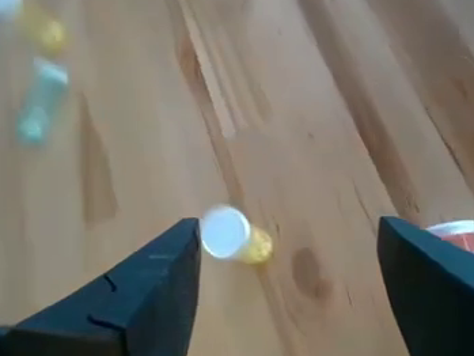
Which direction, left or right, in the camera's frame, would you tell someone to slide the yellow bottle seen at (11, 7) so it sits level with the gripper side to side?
right
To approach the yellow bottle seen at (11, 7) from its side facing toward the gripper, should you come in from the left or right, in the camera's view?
right
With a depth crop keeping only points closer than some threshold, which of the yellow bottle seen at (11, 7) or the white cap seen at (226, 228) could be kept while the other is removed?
the white cap
